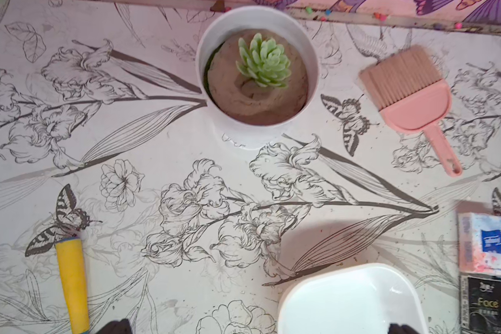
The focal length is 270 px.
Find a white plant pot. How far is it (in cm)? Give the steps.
Pixel: (247, 17)
Opposite edges: (205, 98), (312, 45)
Span in pixels = √((312 − 205)² + (98 − 45)²) = 119 px
Physical span ≈ 13.0 cm
Distance from the camera = focal length × physical span / span in pixels = 270 × 13.0 / 119 = 29.5 cm
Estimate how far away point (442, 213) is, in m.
0.396
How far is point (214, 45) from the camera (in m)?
0.301
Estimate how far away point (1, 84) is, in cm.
36.6
